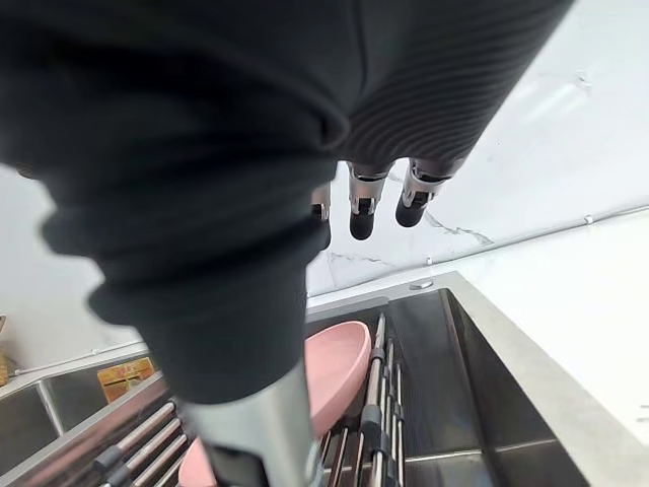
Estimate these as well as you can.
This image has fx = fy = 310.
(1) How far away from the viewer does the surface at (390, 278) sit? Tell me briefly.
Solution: Around 442mm.
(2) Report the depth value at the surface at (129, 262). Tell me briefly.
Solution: 48mm or so.
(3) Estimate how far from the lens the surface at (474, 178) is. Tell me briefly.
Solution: About 393mm from the camera.
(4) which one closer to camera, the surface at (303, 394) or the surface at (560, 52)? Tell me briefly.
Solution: The surface at (303, 394) is nearer the lens.
